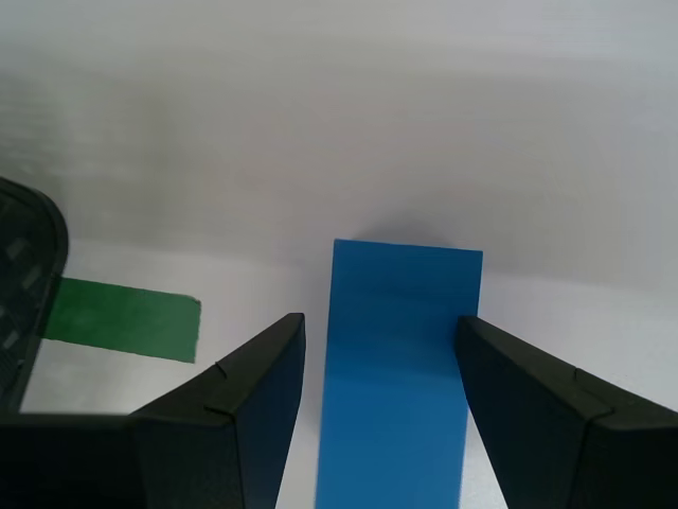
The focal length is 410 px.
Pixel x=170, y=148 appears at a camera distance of 15.8 cm.
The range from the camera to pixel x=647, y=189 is 13.9 cm.
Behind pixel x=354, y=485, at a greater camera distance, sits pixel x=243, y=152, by 4.1 cm.
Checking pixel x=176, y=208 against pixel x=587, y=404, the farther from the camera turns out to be pixel x=176, y=208.
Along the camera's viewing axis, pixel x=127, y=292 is 16.2 cm out.
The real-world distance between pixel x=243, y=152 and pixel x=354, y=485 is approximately 11.8 cm.
